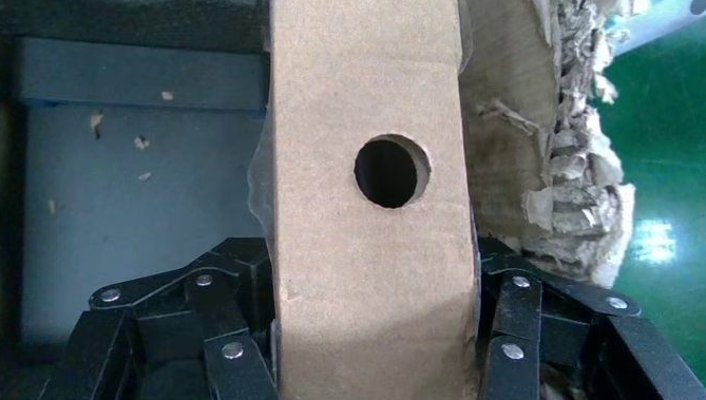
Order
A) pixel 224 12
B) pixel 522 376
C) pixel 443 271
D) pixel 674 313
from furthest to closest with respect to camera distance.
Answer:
1. pixel 674 313
2. pixel 224 12
3. pixel 443 271
4. pixel 522 376

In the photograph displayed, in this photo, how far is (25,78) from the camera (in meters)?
0.290

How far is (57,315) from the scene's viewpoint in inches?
12.44

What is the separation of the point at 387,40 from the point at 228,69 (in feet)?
0.768

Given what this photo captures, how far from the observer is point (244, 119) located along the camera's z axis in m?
0.344

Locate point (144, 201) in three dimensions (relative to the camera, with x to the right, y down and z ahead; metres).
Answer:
(-0.152, 0.001, 0.329)

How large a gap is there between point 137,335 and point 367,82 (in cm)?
8.1

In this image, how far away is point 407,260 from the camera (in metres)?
0.116

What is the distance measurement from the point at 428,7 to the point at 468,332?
85 mm

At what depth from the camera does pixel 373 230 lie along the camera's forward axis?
4.51 inches

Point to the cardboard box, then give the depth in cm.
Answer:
(362,265), 11.4 cm

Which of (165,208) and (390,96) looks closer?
(390,96)

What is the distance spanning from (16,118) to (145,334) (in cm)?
29.6

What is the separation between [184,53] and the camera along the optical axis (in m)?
0.315

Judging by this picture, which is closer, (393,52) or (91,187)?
(393,52)

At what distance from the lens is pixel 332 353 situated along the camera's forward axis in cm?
11.1

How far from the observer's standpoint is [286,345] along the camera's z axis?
109mm

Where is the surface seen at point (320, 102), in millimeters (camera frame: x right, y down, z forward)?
(-8, -24, 114)
